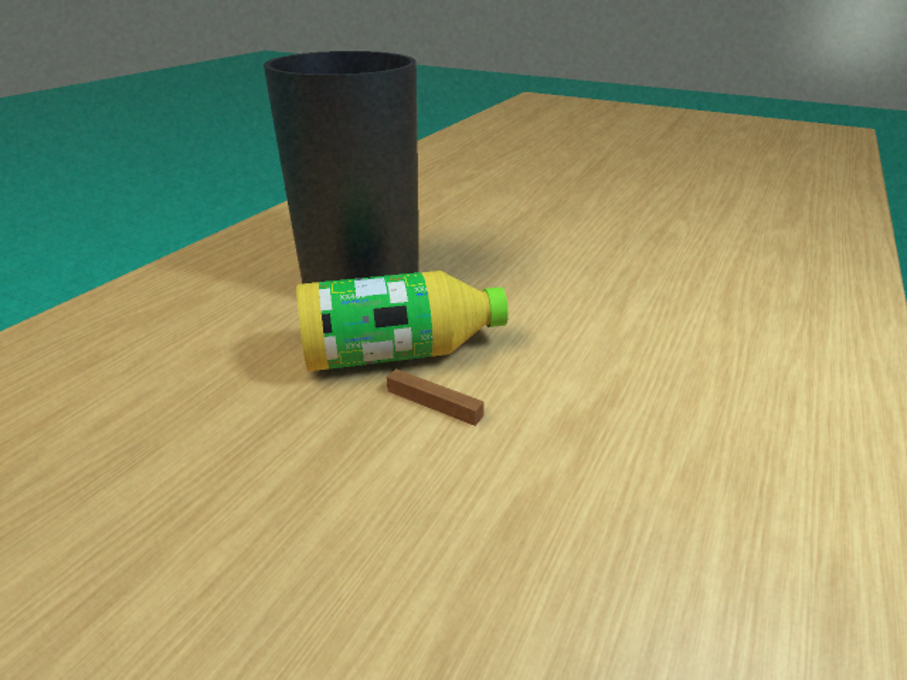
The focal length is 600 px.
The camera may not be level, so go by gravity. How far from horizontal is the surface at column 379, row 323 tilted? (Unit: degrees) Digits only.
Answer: 64
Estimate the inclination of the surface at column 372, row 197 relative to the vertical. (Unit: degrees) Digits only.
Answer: 1
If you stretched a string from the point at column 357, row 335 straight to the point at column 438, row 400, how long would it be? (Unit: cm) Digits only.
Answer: 7.2
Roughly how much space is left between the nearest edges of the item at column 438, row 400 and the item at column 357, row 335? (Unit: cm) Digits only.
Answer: 1.1
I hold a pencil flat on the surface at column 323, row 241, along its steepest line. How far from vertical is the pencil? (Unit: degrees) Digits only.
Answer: 1
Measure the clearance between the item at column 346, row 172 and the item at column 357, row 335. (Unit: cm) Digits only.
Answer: 4.0
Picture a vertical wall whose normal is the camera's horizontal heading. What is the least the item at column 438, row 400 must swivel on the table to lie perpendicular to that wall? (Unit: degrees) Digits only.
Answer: 59
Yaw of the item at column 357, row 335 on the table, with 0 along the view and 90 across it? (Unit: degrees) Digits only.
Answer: 78
